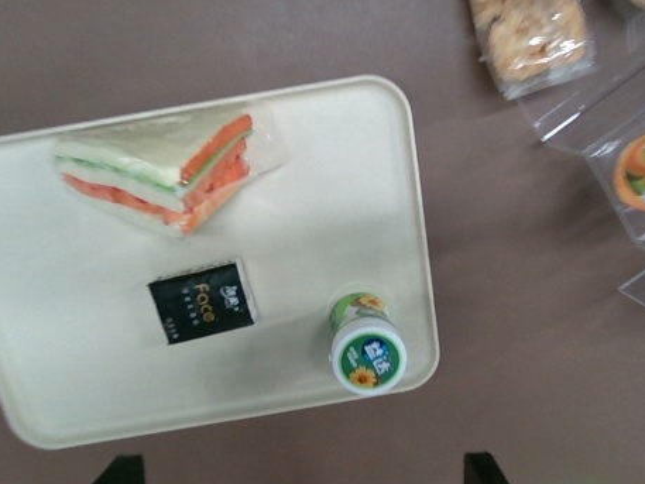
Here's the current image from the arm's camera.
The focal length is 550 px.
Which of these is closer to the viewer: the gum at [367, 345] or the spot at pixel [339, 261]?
the gum at [367, 345]
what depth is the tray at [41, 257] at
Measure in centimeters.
44.8 cm
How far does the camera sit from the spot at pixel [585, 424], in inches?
19.6 in
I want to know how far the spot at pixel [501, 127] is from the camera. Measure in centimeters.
43.2 cm
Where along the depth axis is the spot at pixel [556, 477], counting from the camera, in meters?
0.510 m
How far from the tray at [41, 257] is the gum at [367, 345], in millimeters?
275 mm
